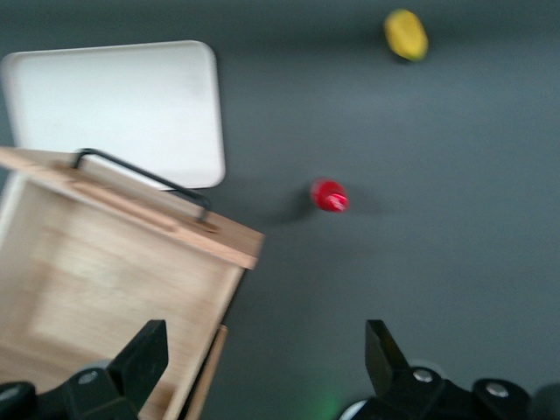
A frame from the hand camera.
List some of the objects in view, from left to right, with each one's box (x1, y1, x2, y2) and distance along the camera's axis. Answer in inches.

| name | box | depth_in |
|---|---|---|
| wooden drawer box | [0, 148, 262, 420] | 15.7 |
| white rectangular tray | [2, 41, 225, 188] | 25.1 |
| red bottle | [311, 178, 349, 213] | 19.8 |
| yellow block | [384, 9, 428, 61] | 22.9 |

